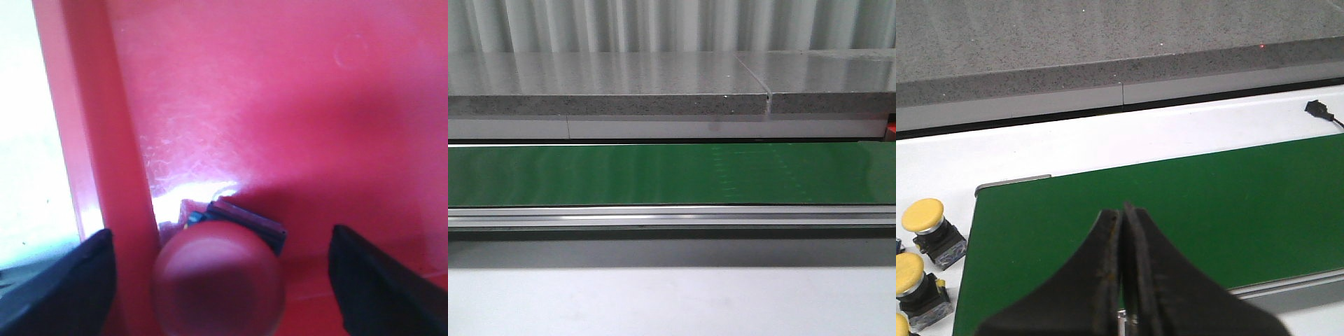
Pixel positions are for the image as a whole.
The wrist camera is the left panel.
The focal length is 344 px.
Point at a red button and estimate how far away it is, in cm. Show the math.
Pixel: (219, 276)
Opposite edges: (153, 278), (282, 278)
Size in the image = 282 - 153 = 129 px
True size: about 3.7 cm
Distance = focal length * true size / size in the image = 344 * 3.7 / 129 = 9.9 cm
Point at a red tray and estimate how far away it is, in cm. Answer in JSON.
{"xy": [294, 106], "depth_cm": 17.4}
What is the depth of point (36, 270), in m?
0.188
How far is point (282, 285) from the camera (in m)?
0.101
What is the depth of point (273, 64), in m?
0.176
